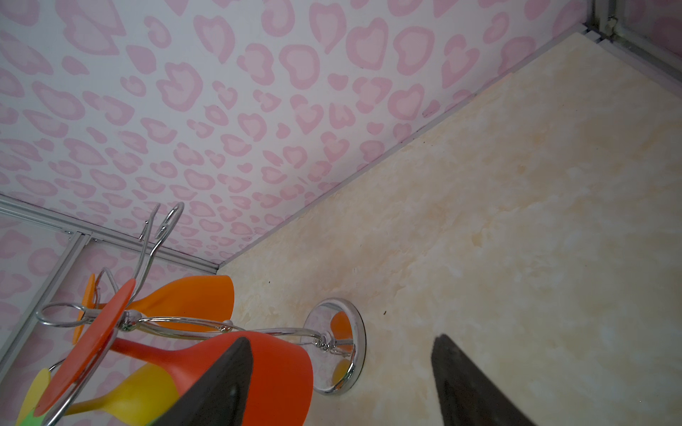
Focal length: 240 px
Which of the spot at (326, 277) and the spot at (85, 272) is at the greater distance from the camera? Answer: the spot at (85, 272)
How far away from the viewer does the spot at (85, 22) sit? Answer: ~14.5 inches
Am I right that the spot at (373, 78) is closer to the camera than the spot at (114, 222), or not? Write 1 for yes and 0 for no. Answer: 1
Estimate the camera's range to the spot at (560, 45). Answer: ~14.8 inches
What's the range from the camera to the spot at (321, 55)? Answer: ~16.1 inches
